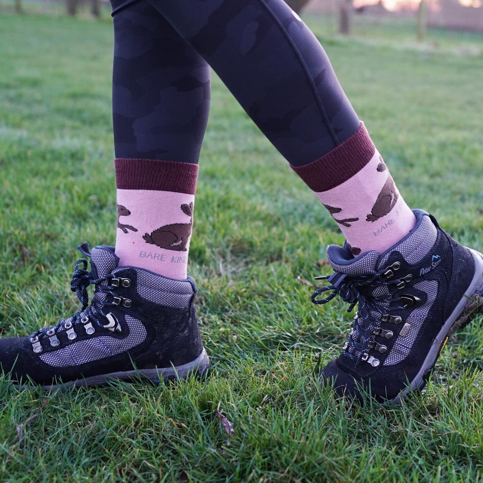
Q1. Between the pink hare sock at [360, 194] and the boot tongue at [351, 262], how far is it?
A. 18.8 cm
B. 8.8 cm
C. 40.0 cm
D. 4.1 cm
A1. B. 8.8 cm

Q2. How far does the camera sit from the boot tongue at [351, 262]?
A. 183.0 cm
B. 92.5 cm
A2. B. 92.5 cm

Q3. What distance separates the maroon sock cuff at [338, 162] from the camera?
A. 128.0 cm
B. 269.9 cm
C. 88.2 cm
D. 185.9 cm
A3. C. 88.2 cm

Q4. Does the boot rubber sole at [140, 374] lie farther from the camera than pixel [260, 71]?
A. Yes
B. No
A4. A. Yes

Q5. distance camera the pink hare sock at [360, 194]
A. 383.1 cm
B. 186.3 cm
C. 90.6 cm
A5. C. 90.6 cm

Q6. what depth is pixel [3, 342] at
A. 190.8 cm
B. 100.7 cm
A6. B. 100.7 cm

